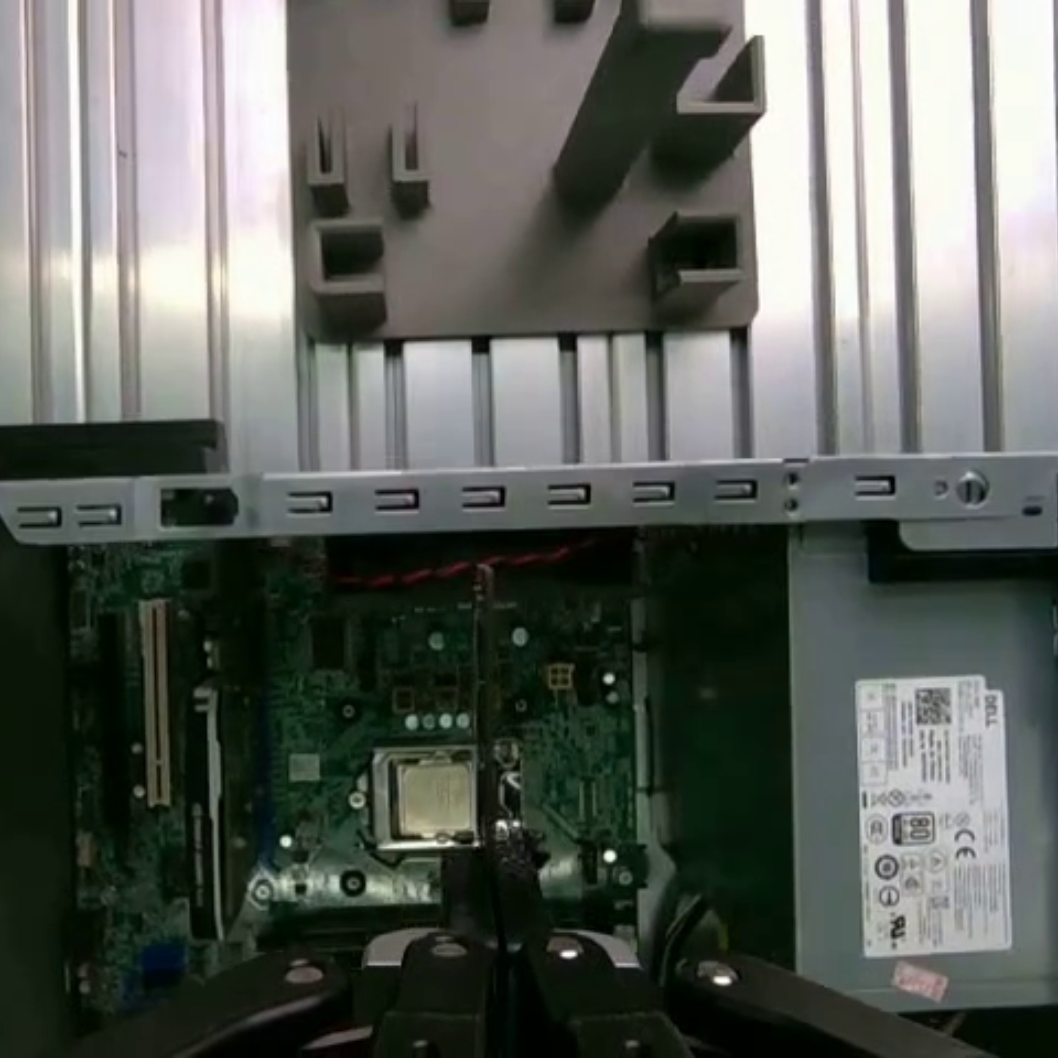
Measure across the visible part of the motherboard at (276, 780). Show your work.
Real size ≈ 24.2 cm
Opposite edges: (75, 786), (635, 771)
Size in the image = √((635 − 75)² + (786 − 771)²) = 560 px
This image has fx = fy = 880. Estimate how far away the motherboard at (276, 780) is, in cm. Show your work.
Distance = focal length × real size ÷ size in the image = 880 × 24.2 ÷ 560 = 38.0 cm
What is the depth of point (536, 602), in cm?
38.2
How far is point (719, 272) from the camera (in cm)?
35.5
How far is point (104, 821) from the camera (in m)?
0.372
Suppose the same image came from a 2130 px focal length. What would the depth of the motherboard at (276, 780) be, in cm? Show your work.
Distance = focal length × real size ÷ size in the image = 2130 × 24.2 ÷ 560 = 92.0 cm
